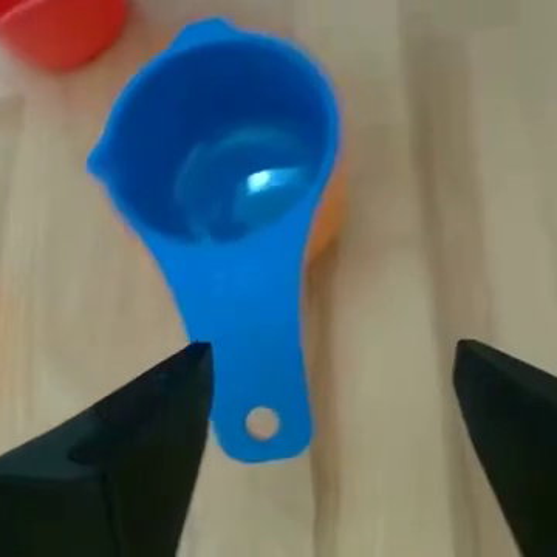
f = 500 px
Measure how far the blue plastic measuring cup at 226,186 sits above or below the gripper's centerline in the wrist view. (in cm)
Up: 2.3 centimeters
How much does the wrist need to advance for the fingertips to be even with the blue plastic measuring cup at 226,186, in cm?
Around 10.8 centimeters
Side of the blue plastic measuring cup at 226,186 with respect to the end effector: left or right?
Left
